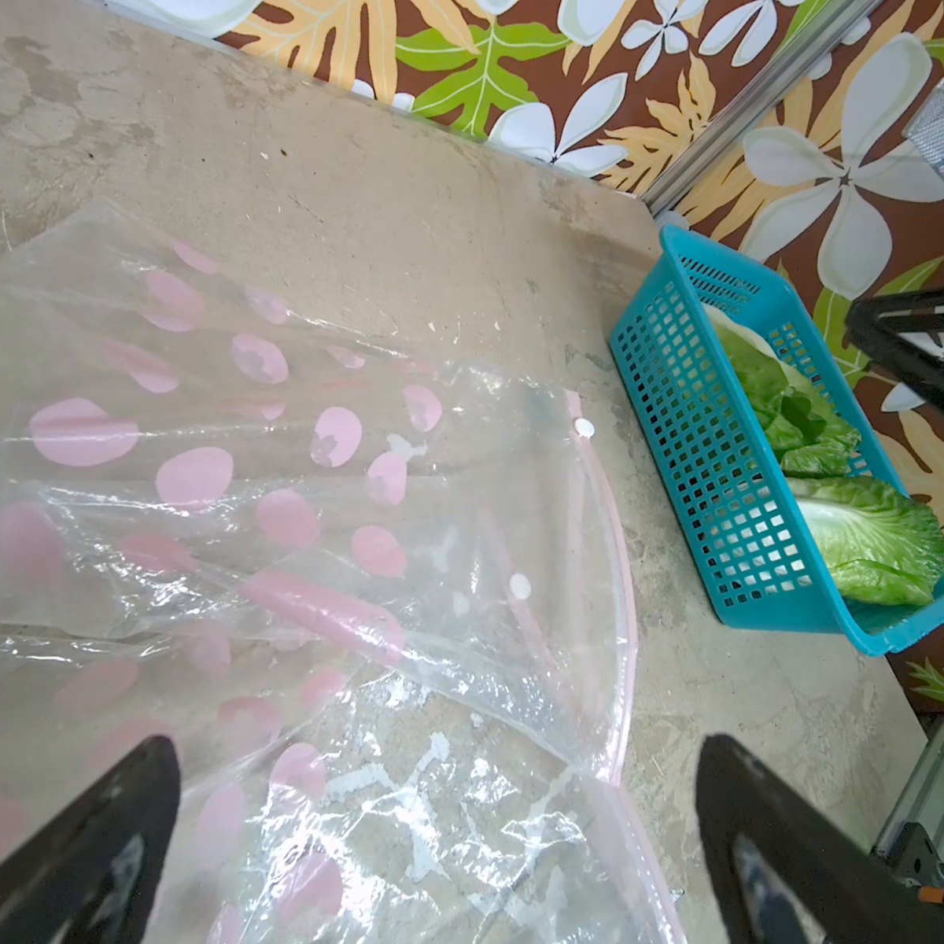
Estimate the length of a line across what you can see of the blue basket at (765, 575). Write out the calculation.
True size ≈ 31.5 cm
Edge pixels: (662, 258), (862, 650)
Apparent size = √((862 - 662)² + (650 - 258)²) = 440 px
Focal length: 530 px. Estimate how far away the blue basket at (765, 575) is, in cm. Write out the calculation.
Distance = focal length × true size / apparent size = 530 × 31.5 / 440 = 37.9 cm
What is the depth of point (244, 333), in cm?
31.2
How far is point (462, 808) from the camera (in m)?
0.268
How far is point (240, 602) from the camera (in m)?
0.250
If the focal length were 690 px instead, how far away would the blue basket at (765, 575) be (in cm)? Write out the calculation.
Distance = focal length × true size / apparent size = 690 × 31.5 / 440 = 49.4 cm
